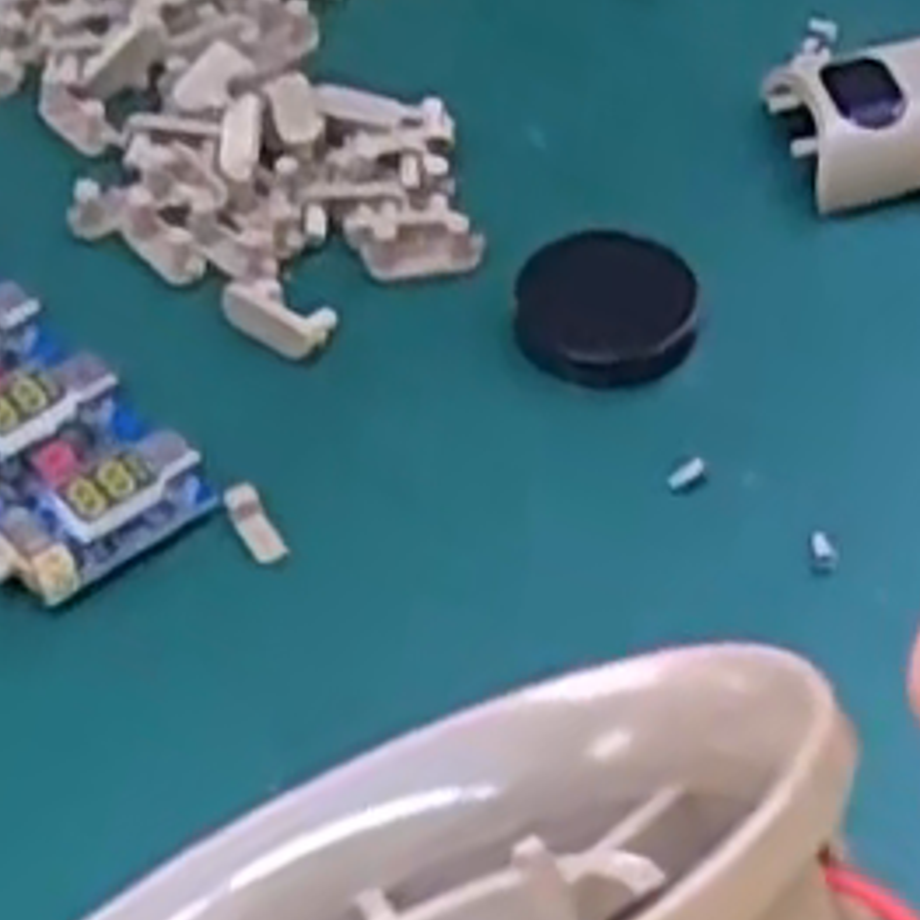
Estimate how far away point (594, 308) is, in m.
0.34
